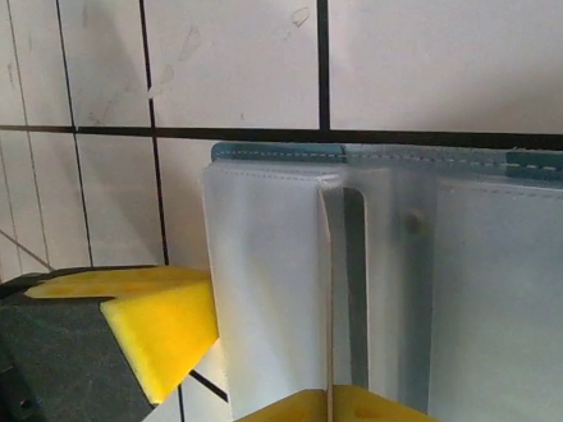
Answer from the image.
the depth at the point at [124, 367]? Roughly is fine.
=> 147 millimeters
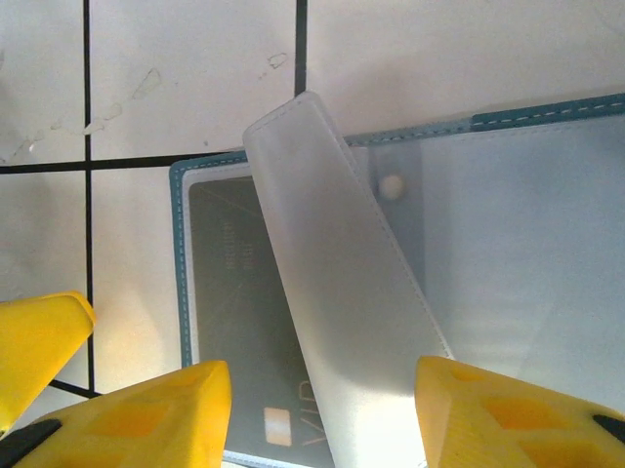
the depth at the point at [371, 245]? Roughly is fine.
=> 101 millimeters
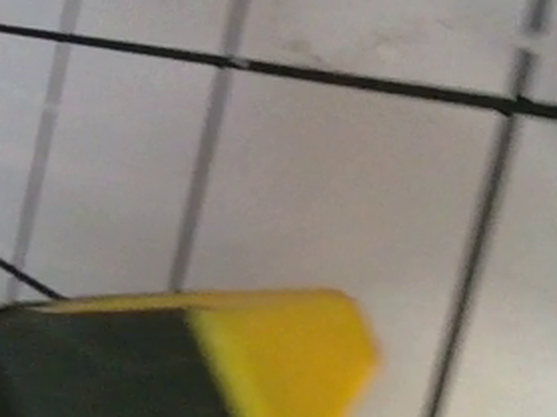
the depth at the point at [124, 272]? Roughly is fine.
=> 277 millimeters
